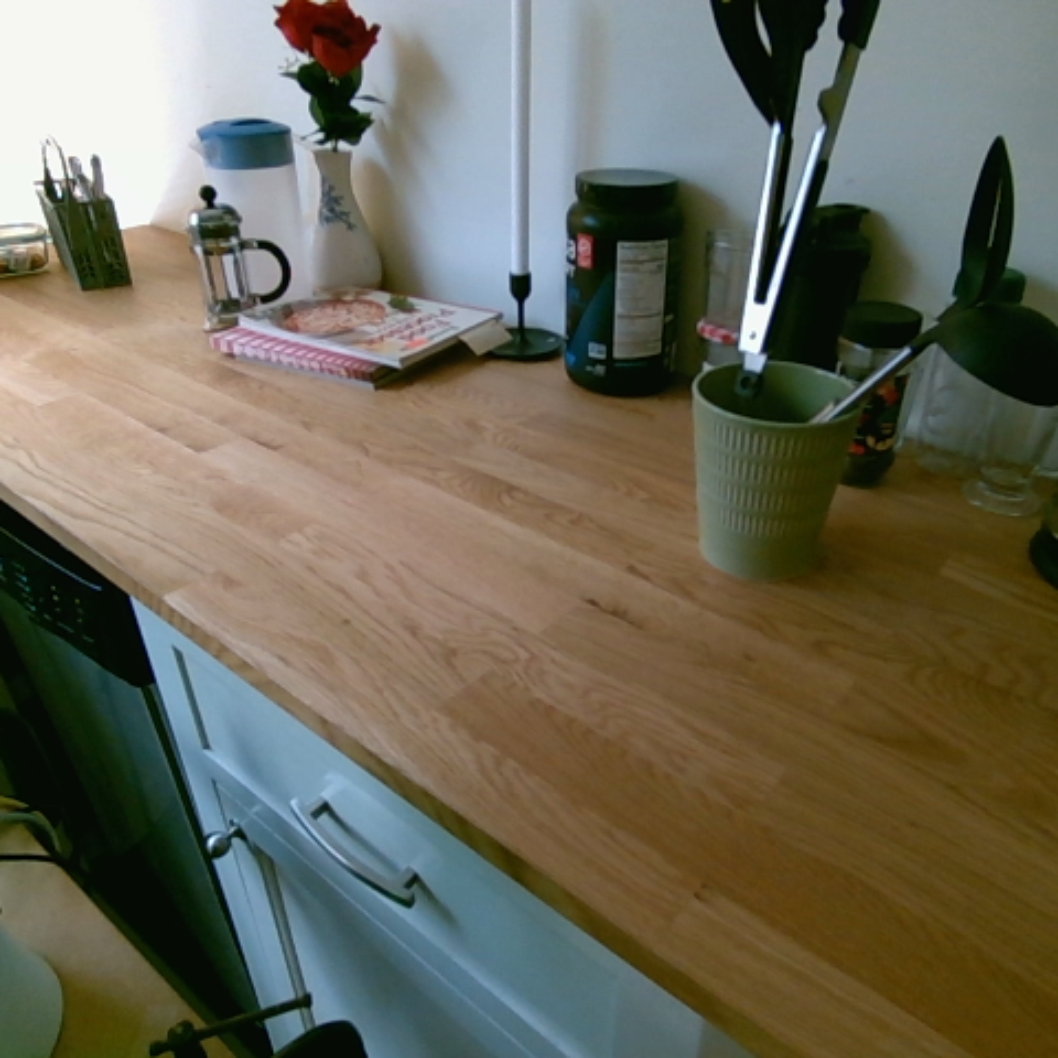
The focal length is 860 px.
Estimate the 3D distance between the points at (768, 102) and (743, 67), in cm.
2.8
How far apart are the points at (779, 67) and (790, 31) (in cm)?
2.0
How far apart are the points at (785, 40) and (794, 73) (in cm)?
3.5
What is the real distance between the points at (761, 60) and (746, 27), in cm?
2.4
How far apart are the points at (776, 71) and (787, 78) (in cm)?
1.0
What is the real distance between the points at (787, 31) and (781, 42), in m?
0.007
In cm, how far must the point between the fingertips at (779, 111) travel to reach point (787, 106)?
1.3
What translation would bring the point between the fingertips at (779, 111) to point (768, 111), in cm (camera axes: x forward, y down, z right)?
-0.9, 0.4, -0.9
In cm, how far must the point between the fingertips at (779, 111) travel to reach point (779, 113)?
1.3
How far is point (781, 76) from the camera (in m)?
0.533
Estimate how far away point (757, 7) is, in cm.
50.4
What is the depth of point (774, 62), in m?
0.528
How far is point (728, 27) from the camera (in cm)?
52.3
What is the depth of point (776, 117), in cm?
55.9
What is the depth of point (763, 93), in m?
0.549
